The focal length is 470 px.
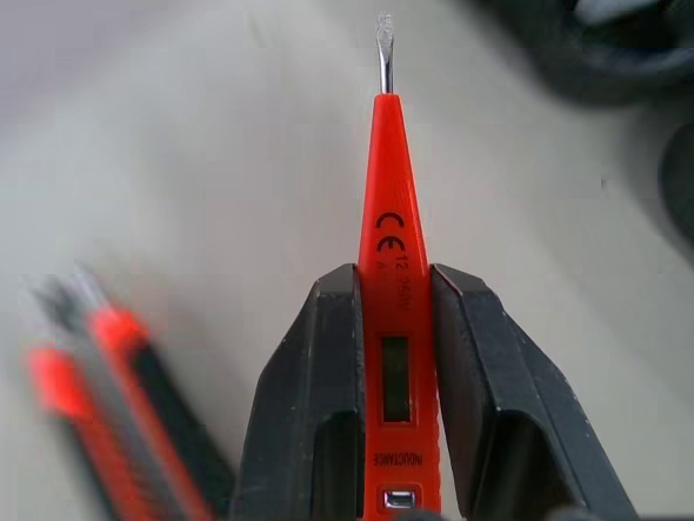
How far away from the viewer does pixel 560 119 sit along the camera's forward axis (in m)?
0.142

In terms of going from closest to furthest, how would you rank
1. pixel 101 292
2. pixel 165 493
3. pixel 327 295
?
1. pixel 327 295
2. pixel 165 493
3. pixel 101 292

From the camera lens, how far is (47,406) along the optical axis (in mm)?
131

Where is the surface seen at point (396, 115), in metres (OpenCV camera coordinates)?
(0.010, -0.030, 0.097)

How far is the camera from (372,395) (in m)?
0.087

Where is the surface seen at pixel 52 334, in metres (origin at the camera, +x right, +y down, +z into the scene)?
(-0.085, 0.021, 0.134)

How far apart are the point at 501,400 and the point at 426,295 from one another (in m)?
0.032

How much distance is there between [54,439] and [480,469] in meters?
0.121

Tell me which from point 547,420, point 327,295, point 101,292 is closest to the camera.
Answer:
point 547,420

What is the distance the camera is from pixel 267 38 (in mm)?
153

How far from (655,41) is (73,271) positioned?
0.180m

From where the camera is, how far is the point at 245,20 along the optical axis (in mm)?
154

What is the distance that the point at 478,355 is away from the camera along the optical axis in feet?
0.219

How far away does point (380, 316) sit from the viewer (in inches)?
3.49

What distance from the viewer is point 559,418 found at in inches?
2.38

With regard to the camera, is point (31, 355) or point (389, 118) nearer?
point (389, 118)

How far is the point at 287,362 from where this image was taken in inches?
2.71

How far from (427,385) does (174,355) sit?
0.260 feet

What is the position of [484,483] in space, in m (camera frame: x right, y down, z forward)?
(0.019, 0.032, 0.065)

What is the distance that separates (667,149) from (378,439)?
0.418 feet

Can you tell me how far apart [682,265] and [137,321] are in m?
0.159

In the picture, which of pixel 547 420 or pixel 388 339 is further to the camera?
pixel 388 339
